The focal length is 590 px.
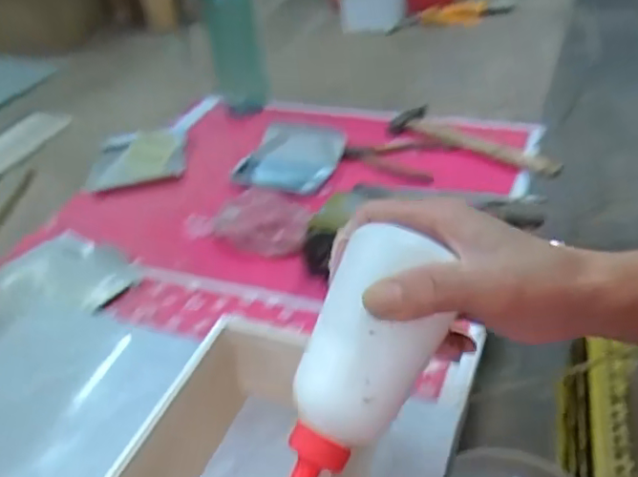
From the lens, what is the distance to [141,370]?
511 millimetres

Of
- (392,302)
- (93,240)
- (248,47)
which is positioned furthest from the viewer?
(248,47)

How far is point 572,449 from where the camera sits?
1.02 meters

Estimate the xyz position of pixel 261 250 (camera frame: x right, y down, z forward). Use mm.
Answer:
(-65, 13, 660)

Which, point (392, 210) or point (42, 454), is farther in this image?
point (42, 454)

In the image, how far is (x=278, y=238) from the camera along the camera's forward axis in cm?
65.5

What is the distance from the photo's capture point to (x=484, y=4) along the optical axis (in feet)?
3.92

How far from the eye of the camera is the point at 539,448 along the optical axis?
1039mm

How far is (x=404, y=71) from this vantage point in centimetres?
110.9

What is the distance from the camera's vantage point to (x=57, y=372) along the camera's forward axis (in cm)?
52.6

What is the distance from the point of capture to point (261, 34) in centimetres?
97.6

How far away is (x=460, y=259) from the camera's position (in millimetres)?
275

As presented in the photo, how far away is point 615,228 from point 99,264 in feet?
5.86

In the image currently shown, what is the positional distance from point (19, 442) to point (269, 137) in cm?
46.6

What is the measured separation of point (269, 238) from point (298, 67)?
552 millimetres

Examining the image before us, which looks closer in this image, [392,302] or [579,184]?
[392,302]

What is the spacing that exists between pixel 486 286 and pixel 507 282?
0.01 meters

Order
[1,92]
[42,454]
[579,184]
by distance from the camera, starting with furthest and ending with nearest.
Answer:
[579,184], [1,92], [42,454]

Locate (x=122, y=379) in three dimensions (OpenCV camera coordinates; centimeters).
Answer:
(-16.9, 12.1, 50.5)

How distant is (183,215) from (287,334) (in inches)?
14.81

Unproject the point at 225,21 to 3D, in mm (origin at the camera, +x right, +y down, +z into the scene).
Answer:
(-144, -337, 910)

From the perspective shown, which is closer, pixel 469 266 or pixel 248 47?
pixel 469 266

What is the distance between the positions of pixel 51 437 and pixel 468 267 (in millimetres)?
376
